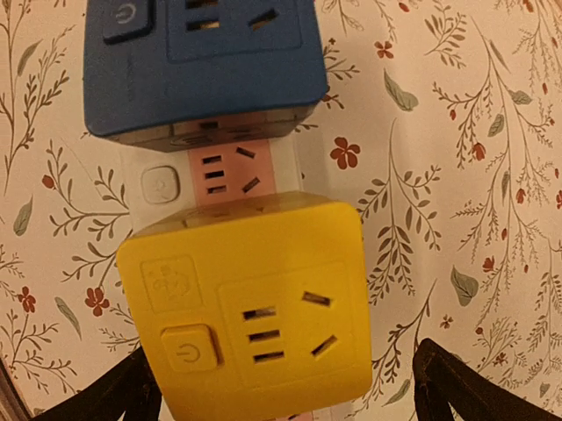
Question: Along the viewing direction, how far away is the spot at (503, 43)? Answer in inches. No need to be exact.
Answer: about 6 inches

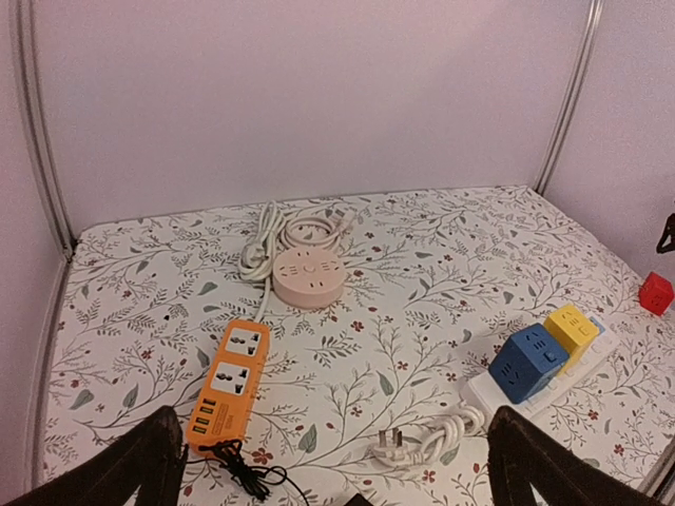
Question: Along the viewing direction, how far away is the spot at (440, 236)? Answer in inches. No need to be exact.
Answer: about 26 inches

